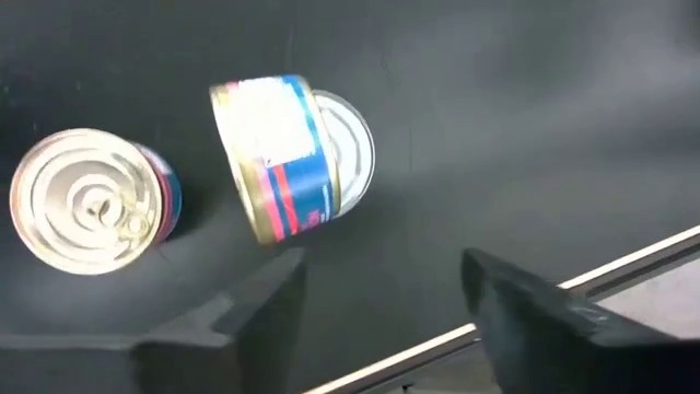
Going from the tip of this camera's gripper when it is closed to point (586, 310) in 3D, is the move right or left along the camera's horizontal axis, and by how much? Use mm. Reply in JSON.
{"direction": "right", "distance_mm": 35}

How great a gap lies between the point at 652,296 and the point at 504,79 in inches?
9.06

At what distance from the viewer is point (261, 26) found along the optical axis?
256 mm

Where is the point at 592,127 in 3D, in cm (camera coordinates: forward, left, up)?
(28.5, -19.4, 5.9)

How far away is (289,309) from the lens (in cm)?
7.9

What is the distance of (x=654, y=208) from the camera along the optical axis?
0.974 ft

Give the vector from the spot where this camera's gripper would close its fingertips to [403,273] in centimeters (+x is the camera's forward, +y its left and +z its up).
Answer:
(17.3, -3.0, -3.9)

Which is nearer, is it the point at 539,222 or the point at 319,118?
the point at 319,118

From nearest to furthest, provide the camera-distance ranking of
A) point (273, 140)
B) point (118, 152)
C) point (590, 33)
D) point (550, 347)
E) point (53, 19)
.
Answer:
point (550, 347), point (273, 140), point (118, 152), point (53, 19), point (590, 33)

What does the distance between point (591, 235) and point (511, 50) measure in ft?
0.54

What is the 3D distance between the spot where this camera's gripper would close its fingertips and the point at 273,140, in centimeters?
7.8

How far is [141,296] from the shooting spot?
10.47 inches

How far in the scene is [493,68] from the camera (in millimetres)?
274

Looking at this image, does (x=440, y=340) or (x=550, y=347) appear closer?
(x=550, y=347)

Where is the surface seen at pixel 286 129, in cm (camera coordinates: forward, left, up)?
(15.8, 3.0, 3.1)

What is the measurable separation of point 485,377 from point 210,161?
284 mm

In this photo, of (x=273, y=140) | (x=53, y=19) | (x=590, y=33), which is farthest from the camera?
(x=590, y=33)

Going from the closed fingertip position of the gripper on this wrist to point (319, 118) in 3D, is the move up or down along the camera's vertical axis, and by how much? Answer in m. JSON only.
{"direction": "up", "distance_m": 0.057}

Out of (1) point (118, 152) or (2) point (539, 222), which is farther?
(2) point (539, 222)

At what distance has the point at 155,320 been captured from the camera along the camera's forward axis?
269 millimetres

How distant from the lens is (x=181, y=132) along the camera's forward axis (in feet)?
0.85

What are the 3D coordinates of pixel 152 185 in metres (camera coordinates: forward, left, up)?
(0.217, 0.124, 0.009)

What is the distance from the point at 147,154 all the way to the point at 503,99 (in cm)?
26.0

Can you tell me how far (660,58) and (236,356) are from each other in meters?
0.38

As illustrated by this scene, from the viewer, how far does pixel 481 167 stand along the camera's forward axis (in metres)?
0.28

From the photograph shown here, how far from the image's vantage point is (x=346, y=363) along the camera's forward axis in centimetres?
28.5

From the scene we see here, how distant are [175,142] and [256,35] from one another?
9.8cm
